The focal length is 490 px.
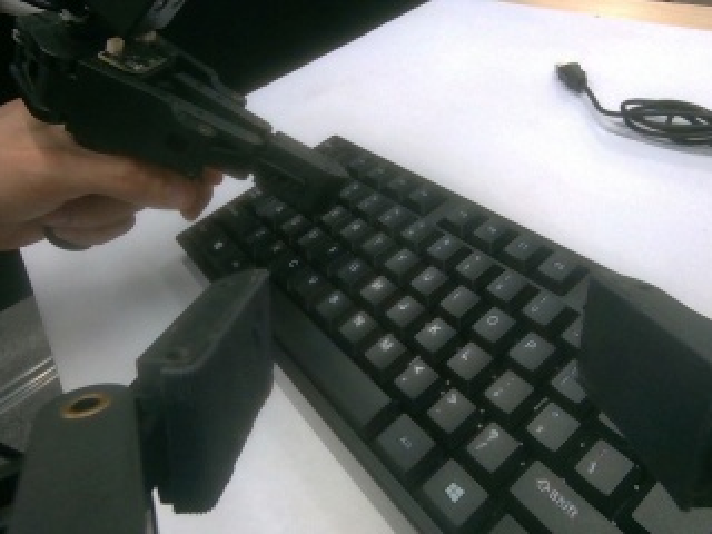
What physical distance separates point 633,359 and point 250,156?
177mm

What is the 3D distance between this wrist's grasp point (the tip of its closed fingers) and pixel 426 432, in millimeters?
81

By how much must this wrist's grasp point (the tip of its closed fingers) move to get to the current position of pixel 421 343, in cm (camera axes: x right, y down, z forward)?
(1.2, 2.4, 8.3)

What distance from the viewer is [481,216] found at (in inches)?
9.36

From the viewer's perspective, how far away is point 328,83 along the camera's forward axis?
446mm

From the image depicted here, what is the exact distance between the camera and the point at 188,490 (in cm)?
7.1

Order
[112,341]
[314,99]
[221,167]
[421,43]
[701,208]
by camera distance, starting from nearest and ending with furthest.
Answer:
[221,167] → [701,208] → [112,341] → [314,99] → [421,43]

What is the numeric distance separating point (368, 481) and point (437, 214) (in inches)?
5.27

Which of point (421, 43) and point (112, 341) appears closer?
point (112, 341)

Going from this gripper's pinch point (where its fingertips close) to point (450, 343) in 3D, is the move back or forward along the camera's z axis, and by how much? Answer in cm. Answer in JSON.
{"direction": "forward", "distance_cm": 8.0}

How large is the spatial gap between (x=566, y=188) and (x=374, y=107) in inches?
7.21

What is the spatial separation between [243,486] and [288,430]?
0.088ft

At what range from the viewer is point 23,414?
111.5 cm

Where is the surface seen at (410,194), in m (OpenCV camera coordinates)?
(0.030, -0.039, 0.261)

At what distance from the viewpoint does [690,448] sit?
7.0 cm

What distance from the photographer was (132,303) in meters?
0.29

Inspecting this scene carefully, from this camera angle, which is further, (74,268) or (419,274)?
(74,268)

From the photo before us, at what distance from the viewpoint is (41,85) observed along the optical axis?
0.613 ft

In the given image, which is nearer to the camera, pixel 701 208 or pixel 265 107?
pixel 701 208

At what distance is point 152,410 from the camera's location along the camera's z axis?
0.222 ft

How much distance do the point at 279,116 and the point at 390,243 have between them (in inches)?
9.10

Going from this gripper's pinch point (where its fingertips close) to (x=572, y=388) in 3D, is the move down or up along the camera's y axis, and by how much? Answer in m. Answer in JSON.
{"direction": "down", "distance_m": 0.036}

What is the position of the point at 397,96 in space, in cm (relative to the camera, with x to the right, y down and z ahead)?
(3.4, -14.1, 39.8)

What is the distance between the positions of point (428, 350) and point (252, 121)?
133mm

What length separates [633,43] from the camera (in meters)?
0.37

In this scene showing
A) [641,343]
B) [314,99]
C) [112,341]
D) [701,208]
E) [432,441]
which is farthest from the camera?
[314,99]

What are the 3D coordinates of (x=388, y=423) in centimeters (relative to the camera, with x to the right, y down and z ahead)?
(1.2, 5.8, 17.9)
